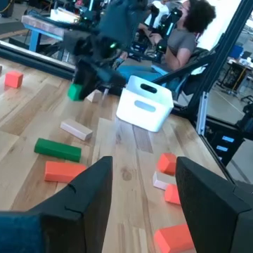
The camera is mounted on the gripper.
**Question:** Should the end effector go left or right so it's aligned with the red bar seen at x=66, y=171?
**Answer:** Left

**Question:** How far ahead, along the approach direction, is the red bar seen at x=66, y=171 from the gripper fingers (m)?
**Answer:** 0.198 meters

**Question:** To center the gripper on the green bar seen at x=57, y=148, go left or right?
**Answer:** Left

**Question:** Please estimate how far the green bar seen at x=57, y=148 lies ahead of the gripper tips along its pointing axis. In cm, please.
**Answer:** 24.8 centimeters

